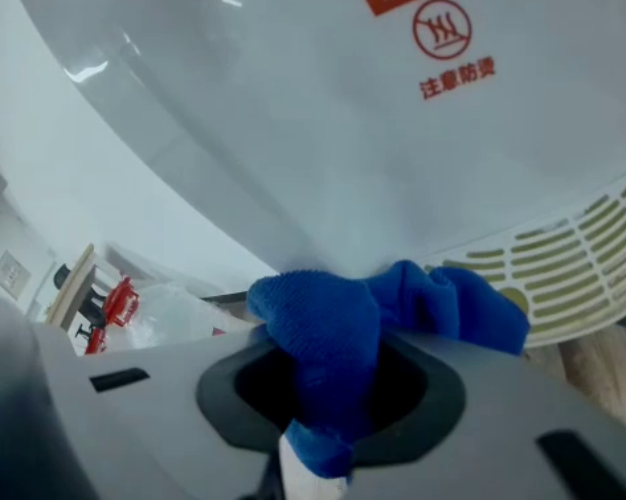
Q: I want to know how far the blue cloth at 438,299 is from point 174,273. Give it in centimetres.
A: Approximately 104.2 cm.
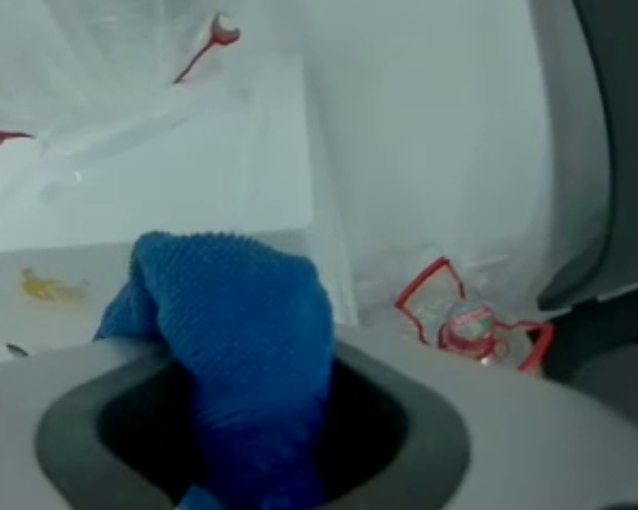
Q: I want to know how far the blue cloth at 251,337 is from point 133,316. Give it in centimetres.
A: Approximately 4.1 cm.
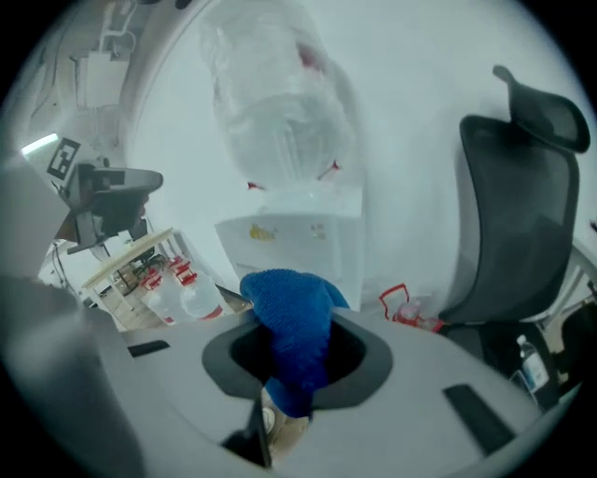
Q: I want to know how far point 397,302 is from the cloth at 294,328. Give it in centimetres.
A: Approximately 57.1 cm.
